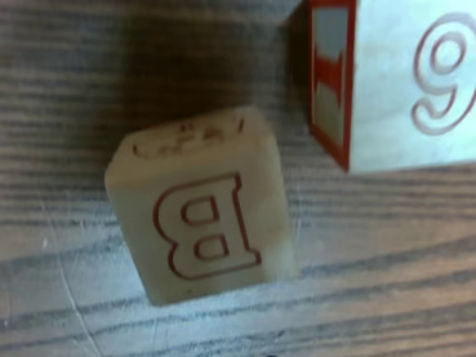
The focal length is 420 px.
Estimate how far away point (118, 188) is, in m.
0.072
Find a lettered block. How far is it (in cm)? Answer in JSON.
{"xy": [195, 174], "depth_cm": 7.1}
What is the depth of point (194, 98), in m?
0.094
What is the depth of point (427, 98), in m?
0.067
